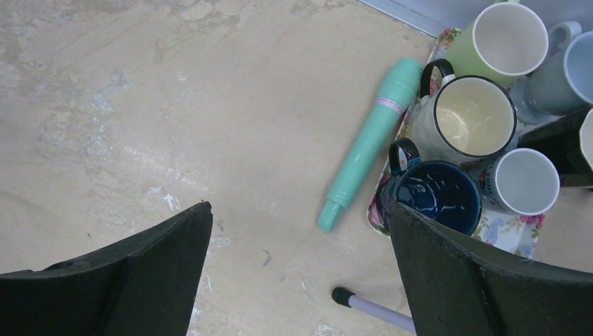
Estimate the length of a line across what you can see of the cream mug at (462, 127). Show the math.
True size ≈ 9.5 cm
Edges: (455, 162), (474, 75)
Apparent size = √((474 - 455)² + (162 - 75)²) = 89 px
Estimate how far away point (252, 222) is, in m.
0.378
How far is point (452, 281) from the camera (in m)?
0.087
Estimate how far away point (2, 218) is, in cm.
36.3
